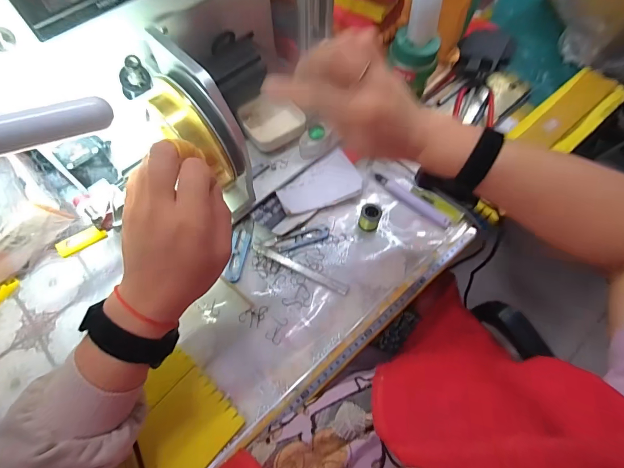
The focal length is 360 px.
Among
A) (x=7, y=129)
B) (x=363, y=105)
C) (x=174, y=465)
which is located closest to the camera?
(x=7, y=129)

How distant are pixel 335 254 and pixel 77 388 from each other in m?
0.301

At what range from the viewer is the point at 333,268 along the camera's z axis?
18.07 inches

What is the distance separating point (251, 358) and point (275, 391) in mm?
45

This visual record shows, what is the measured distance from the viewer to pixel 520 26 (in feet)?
2.203

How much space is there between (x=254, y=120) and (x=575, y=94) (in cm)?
49.4

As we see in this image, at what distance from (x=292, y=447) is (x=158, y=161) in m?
0.252

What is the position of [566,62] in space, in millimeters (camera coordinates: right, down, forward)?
(442, -297, 621)

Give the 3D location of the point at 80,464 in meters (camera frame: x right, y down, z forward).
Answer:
(-0.169, 0.169, 0.263)

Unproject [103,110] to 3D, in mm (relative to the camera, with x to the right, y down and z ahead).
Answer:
(-140, -83, 241)

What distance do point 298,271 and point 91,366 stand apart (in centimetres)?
24.6

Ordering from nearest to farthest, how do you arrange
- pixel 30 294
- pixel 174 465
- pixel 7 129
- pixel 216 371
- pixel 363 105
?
1. pixel 7 129
2. pixel 363 105
3. pixel 174 465
4. pixel 216 371
5. pixel 30 294

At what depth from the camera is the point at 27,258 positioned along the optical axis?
0.430 metres

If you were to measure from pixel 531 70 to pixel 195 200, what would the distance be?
2.090 ft

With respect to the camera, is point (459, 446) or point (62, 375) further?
point (62, 375)

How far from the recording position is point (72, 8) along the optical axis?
0.307m

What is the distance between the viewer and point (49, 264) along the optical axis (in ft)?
1.513

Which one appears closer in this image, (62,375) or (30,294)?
(62,375)

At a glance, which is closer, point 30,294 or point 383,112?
point 383,112

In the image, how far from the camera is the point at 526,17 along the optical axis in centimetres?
68.6

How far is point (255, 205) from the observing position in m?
0.481

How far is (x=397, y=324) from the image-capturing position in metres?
0.554

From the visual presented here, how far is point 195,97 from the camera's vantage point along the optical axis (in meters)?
0.318
